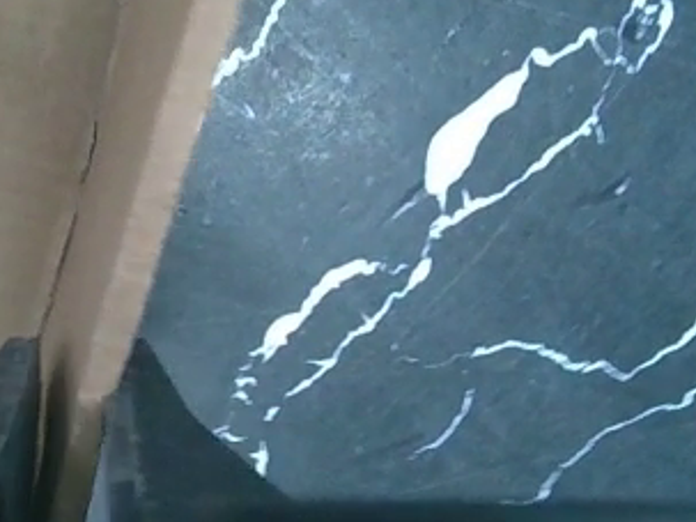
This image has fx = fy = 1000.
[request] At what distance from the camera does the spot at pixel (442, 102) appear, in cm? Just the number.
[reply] 18
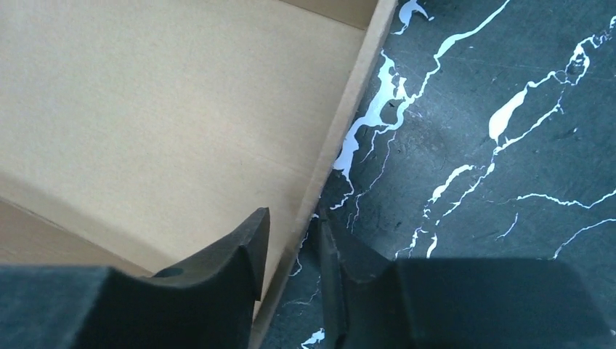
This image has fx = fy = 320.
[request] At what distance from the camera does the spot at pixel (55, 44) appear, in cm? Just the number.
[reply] 19
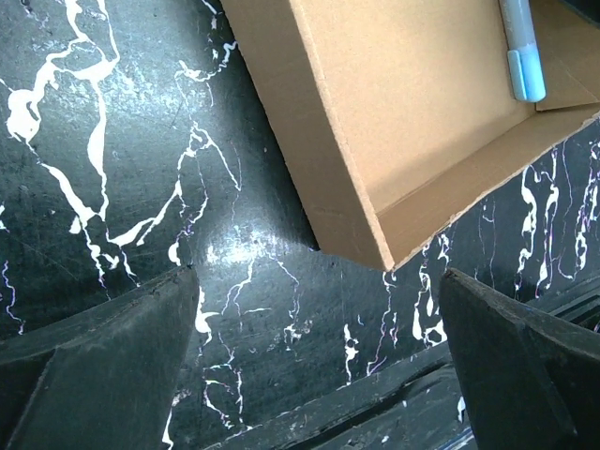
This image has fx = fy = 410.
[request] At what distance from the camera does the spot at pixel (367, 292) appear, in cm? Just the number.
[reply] 28
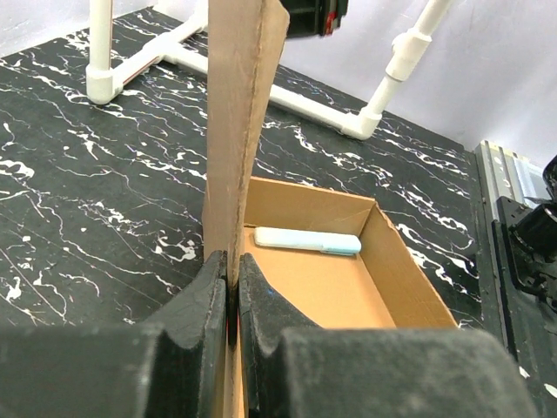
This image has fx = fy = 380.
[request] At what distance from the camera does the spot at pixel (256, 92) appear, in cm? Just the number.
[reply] 10
